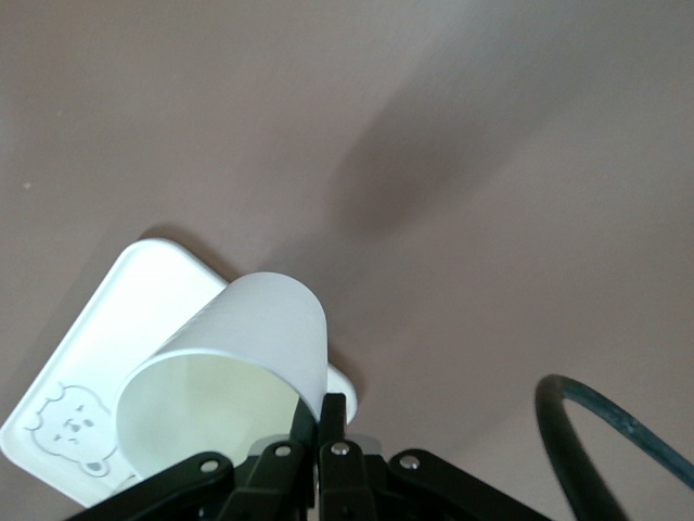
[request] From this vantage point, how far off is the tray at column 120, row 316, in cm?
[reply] about 34.0 cm
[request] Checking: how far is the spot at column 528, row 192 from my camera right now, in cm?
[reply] about 27.2 cm
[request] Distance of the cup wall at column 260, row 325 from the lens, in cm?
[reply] about 15.1 cm
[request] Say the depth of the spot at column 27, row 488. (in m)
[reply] about 0.438 m
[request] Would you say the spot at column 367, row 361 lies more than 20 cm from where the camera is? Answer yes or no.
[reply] yes
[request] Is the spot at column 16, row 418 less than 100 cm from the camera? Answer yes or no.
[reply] yes
